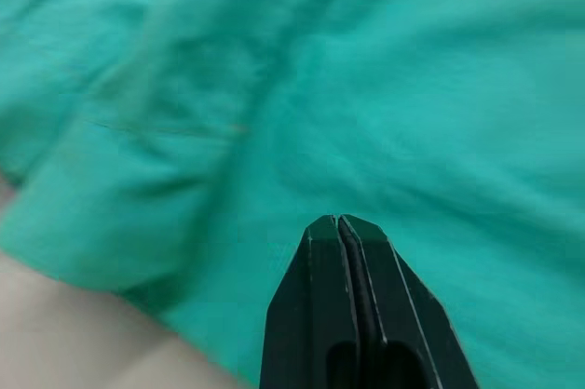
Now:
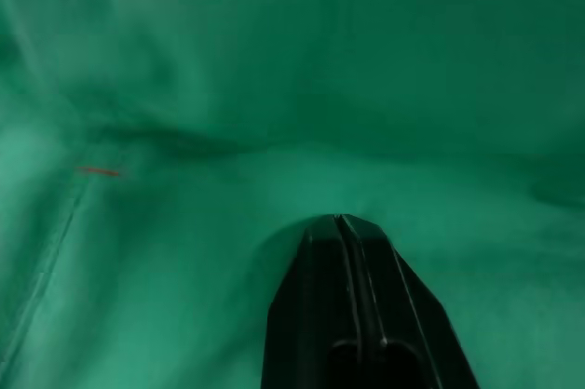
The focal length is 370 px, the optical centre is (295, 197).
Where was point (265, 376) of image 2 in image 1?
on the gripper
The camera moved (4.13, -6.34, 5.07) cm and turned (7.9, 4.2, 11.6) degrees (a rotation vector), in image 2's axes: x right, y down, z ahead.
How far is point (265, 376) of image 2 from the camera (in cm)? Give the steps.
Match in image 1: it moves with the camera, so can't triangulate
Depth ≈ 5.9 cm
